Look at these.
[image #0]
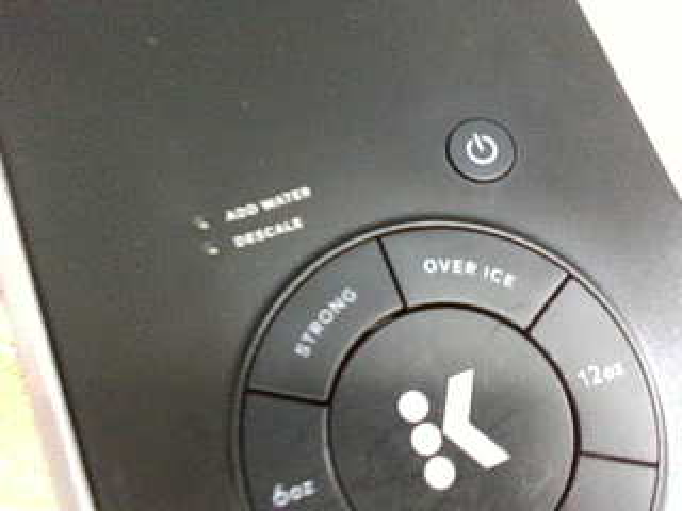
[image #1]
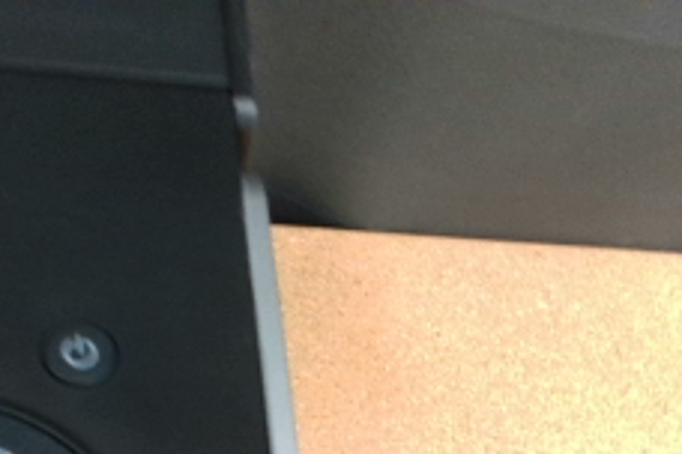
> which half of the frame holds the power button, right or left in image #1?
left
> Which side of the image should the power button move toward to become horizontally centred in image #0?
left
